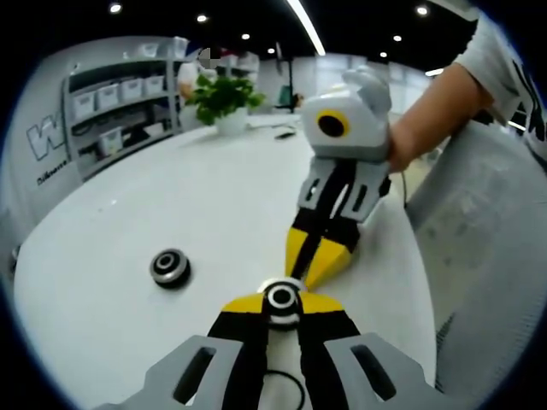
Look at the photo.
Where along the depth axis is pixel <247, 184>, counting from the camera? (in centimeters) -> ~31.5 cm
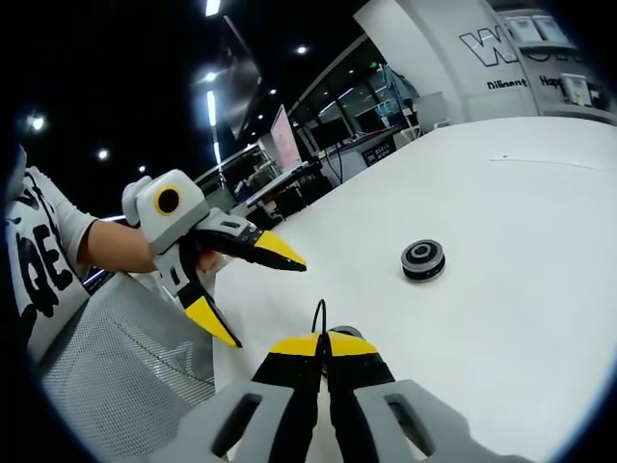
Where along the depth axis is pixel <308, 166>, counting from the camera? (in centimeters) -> ~72.7 cm
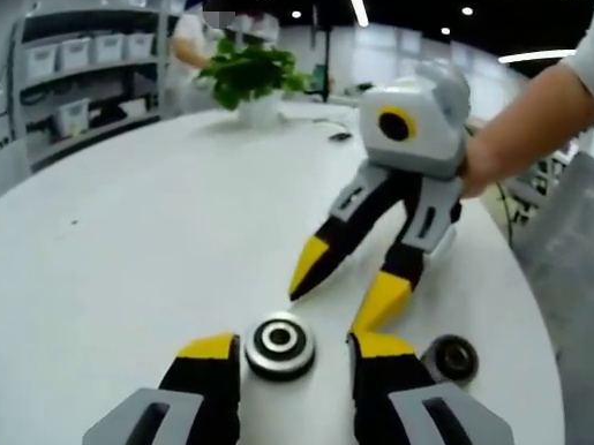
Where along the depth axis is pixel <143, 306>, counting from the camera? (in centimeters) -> ~15.7 cm
